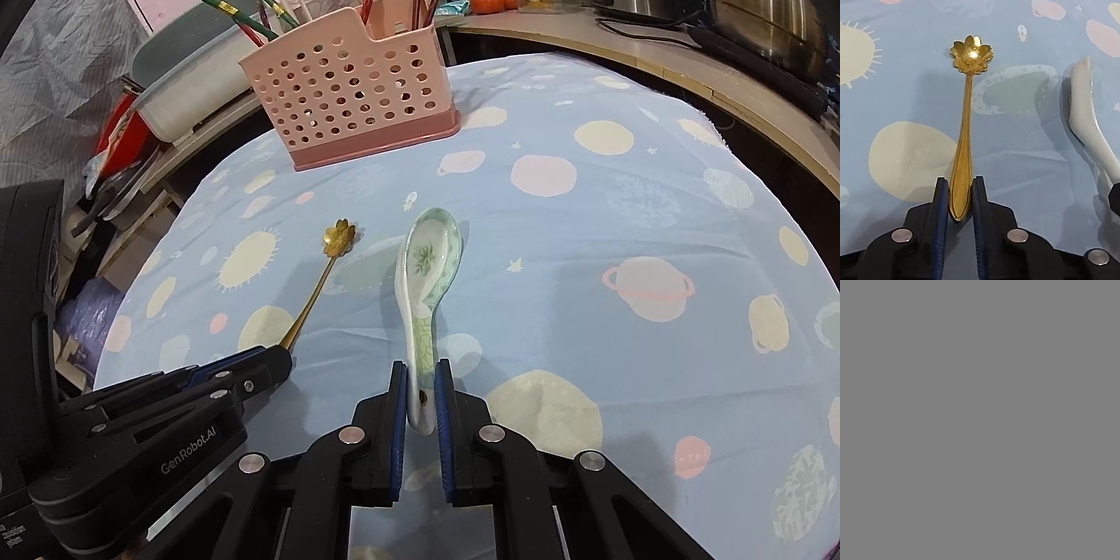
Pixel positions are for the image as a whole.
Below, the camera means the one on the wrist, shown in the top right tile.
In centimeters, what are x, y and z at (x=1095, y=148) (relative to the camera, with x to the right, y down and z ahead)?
(7.1, 0.6, 15.1)

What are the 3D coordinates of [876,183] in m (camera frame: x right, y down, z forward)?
(-0.052, 0.023, 0.125)

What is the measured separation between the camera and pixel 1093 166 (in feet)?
0.517

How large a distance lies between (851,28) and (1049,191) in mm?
175

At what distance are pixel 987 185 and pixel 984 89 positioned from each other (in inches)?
2.46

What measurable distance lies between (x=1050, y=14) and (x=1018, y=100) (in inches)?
4.53

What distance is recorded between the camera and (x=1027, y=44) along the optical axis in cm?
19.5

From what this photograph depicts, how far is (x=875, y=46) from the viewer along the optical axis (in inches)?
6.41

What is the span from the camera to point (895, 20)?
0.178 metres

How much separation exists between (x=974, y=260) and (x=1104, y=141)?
102 millimetres

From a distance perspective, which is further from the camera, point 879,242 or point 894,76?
point 894,76

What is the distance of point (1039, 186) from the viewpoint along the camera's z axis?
14.4 cm

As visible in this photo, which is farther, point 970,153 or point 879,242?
point 970,153

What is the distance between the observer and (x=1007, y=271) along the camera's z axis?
71 mm

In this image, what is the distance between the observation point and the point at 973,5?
0.204 m

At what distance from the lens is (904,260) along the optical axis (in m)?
0.073

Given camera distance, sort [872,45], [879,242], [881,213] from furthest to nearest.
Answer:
[872,45] → [881,213] → [879,242]

